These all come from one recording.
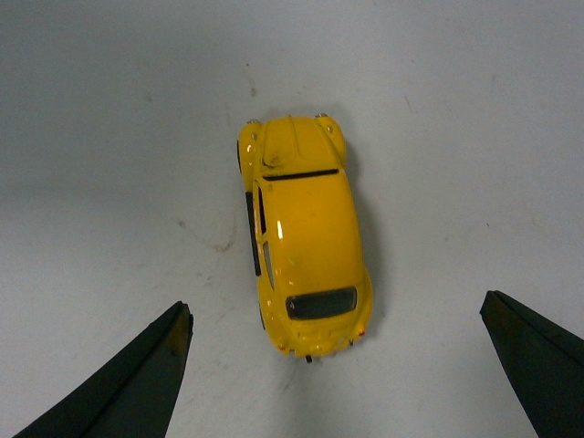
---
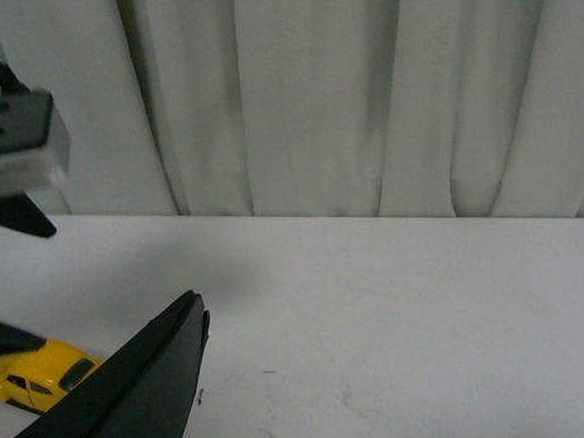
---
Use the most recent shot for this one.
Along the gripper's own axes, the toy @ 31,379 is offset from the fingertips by 23.2 cm to the left, 22.8 cm down and 15.8 cm forward.
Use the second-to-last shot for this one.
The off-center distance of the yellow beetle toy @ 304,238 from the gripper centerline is 0.4 cm to the left.
